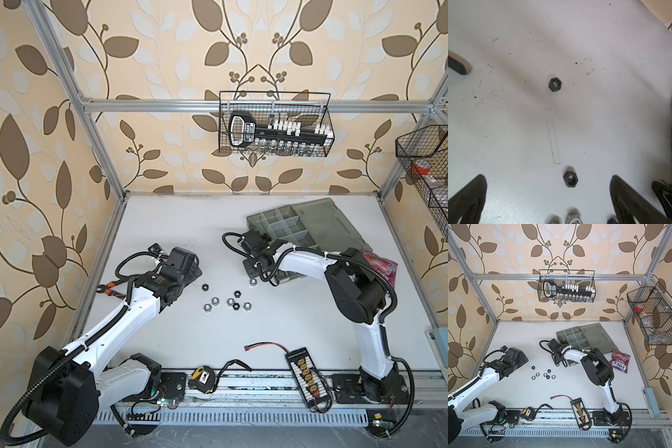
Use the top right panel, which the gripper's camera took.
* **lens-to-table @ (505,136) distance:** 18.9 cm
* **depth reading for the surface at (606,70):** 27.8 cm
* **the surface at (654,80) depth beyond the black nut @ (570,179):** 11.4 cm
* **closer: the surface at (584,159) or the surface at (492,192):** the surface at (492,192)
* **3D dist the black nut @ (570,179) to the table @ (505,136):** 12.7 cm
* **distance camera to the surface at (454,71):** 17.6 cm
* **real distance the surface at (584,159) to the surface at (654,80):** 25.8 cm
